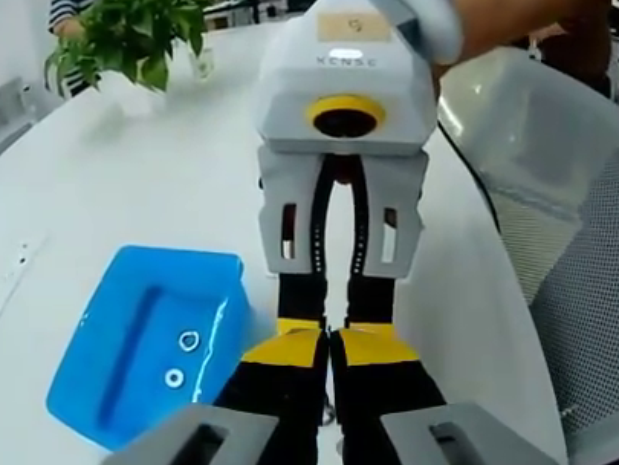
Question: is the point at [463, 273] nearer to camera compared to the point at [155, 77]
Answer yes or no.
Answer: yes

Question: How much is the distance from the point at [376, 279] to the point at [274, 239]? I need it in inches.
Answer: It's about 2.1 inches.

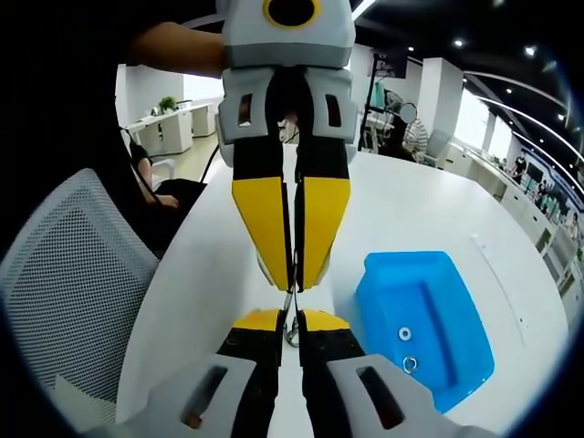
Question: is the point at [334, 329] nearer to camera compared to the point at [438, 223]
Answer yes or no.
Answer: yes

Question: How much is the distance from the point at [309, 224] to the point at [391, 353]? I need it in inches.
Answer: It's about 4.8 inches.

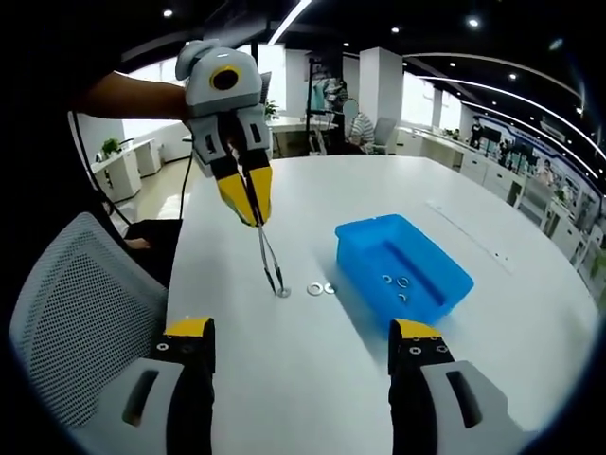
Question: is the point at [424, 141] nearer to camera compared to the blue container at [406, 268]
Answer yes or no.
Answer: no

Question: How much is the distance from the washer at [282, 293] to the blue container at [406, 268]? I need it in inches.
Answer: It's about 7.2 inches.

